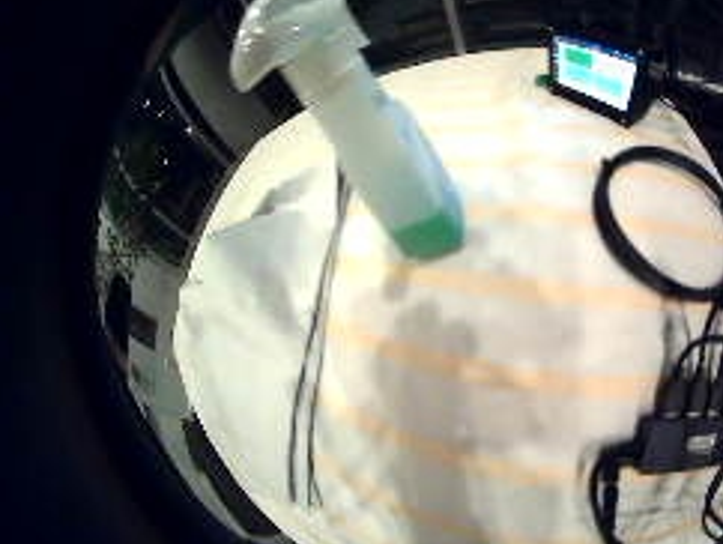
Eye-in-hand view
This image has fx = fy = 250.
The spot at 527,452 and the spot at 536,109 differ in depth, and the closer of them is the spot at 527,452.
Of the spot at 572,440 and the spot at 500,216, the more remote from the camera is the spot at 500,216.
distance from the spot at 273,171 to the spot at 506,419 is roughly 51.0 cm
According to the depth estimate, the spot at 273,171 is 45.3 cm from the camera.
